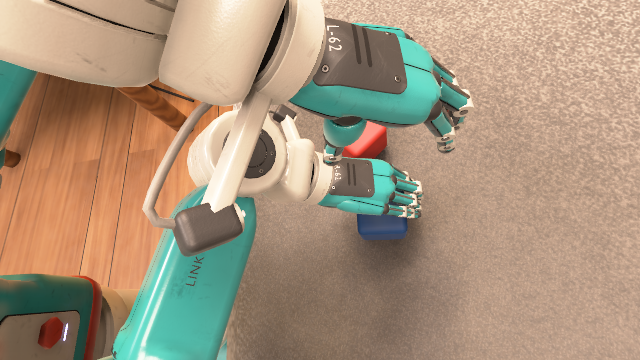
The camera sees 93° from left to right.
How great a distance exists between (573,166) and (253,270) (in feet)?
1.240

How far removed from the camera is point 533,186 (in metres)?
0.334

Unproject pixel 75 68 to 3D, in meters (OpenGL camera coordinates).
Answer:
(-0.059, 0.027, -0.074)

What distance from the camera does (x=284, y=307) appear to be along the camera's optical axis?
0.350 meters

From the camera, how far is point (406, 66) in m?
0.131

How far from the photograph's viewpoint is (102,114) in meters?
1.334

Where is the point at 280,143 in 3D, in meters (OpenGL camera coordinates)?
(-0.027, 0.025, -0.212)

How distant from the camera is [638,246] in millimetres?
297

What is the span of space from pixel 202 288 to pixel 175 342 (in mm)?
30

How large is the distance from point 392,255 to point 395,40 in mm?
259

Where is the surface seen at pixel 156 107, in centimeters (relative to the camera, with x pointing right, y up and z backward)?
(-54.3, 24.1, -102.3)

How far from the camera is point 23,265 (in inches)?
46.04

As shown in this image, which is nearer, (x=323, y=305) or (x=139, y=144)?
(x=323, y=305)

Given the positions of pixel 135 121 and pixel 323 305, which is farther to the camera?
pixel 135 121

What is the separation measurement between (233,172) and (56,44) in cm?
5.4

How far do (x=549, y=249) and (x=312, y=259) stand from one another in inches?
9.72

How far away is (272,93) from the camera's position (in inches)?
4.50

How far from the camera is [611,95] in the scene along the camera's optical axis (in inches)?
13.62

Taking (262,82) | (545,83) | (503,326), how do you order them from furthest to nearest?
(545,83) > (503,326) > (262,82)

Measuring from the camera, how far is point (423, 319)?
31.6cm

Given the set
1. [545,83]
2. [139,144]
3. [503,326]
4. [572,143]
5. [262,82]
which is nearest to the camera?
[262,82]

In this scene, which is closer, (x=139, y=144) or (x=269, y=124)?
(x=269, y=124)

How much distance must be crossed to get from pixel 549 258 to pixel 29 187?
5.741ft
